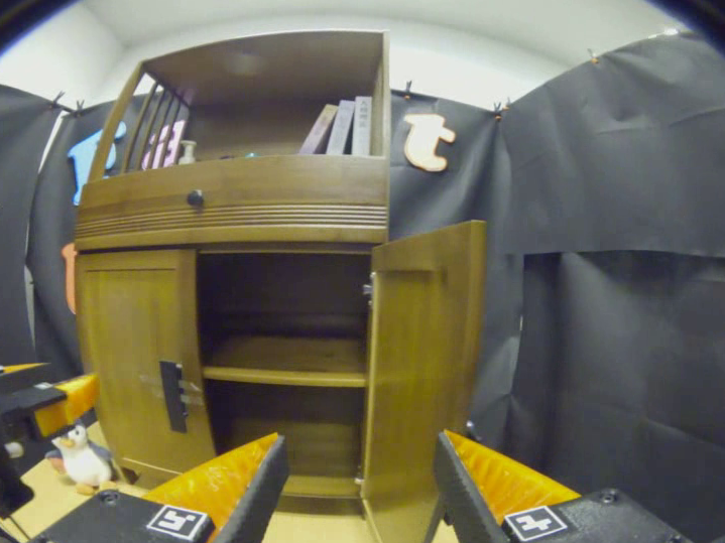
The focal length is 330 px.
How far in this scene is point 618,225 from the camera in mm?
586

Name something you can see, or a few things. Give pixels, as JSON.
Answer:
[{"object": "small penguin toy", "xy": [83, 457]}]

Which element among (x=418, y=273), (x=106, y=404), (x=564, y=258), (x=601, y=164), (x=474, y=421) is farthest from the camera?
(x=474, y=421)

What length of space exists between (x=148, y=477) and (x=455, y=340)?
0.816 metres

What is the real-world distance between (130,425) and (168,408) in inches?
6.37

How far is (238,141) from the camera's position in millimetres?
824

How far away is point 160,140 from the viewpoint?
2.196 feet

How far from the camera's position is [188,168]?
44.0 cm

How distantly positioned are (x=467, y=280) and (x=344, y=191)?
0.316 metres

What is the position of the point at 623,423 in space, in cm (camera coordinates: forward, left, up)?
(47.4, -61.1, -36.5)

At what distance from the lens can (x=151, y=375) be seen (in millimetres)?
432

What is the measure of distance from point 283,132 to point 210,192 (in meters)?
0.511

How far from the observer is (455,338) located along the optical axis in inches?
7.66

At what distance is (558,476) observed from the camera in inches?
24.33

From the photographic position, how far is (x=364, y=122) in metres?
0.693

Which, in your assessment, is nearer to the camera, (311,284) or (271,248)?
(271,248)

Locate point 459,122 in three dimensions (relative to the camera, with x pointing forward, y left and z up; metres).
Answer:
(1.128, -0.381, 0.694)

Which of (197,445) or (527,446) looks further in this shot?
(527,446)
